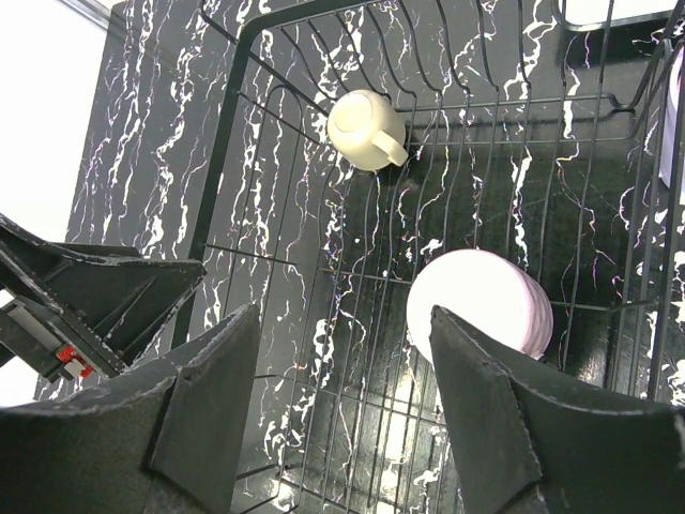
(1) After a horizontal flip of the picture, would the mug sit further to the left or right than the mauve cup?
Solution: Right.
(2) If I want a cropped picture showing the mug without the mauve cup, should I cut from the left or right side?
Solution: Right.
